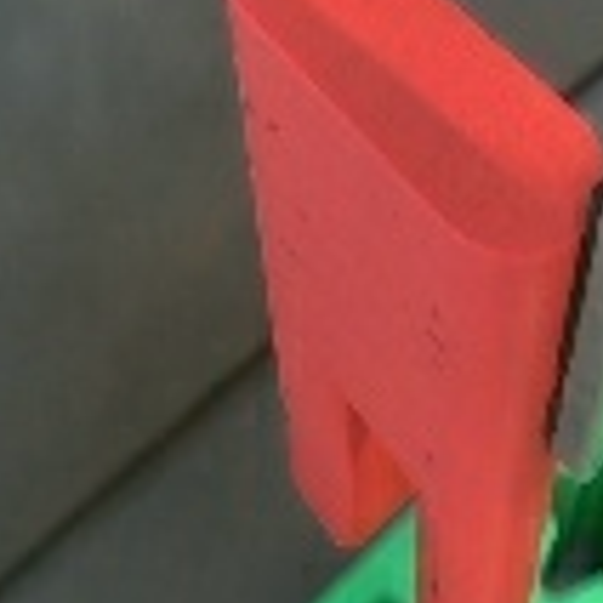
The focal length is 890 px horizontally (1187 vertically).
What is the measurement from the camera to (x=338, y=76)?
0.129 meters

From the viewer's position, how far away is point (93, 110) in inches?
13.96

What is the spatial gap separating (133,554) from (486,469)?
0.234 meters

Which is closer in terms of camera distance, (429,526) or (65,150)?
(429,526)

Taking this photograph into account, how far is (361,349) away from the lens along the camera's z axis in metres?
0.149

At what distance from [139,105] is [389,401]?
9.41 inches

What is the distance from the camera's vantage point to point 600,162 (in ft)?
0.375

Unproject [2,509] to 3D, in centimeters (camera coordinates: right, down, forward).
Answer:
(-11.0, 5.8, 33.6)

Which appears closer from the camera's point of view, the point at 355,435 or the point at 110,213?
the point at 355,435

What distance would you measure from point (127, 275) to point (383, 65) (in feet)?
0.800

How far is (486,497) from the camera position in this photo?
13.9 centimetres

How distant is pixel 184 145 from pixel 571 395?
267 mm

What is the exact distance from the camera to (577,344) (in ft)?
0.387

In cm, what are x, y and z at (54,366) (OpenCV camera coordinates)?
(-9.3, 1.9, 34.5)

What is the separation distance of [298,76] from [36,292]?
23.4 centimetres

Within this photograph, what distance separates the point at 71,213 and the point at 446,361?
25.0 centimetres

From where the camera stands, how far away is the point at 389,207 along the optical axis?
0.124 m

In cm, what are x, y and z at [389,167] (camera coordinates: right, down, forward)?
(1.2, -1.3, 12.0)

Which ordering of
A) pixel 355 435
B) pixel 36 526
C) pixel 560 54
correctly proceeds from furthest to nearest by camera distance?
1. pixel 560 54
2. pixel 36 526
3. pixel 355 435

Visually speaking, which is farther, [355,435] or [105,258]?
[105,258]

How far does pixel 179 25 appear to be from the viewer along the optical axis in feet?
1.215

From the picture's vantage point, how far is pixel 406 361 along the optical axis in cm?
13.7

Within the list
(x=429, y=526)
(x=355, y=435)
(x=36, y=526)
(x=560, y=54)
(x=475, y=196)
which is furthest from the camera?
(x=560, y=54)
